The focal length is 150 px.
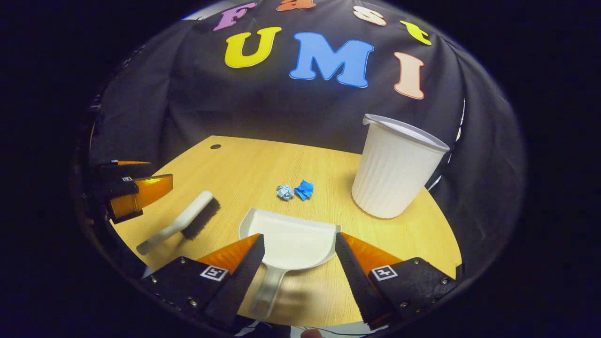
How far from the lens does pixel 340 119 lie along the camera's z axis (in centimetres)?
62.6

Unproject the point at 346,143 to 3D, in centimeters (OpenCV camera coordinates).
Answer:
(22.2, -16.3, 70.3)

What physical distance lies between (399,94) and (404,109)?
0.299ft

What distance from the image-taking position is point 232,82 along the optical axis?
1.751ft

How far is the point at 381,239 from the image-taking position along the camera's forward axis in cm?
29.5

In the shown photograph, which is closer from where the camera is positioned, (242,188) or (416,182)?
(416,182)

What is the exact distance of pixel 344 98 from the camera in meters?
0.559

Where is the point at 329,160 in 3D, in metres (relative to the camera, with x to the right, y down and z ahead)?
(0.119, -0.057, 0.621)

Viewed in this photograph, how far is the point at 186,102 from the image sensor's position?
57.2 cm

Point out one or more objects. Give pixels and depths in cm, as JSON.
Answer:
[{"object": "white bin", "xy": [395, 169], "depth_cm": 26.1}, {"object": "broom", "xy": [181, 220], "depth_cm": 22.4}, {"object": "dustpan", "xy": [291, 239], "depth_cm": 28.7}, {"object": "desk", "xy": [413, 225], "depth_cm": 32.7}]

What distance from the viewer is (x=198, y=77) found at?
0.484m

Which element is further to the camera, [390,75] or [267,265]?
[390,75]

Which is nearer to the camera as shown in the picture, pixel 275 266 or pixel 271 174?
pixel 275 266

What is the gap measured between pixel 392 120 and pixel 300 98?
40.2cm

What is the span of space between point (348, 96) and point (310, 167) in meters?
0.386

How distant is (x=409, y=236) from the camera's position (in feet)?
0.965

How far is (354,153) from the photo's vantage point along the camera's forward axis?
73.2 centimetres

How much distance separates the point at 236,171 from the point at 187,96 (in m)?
0.635
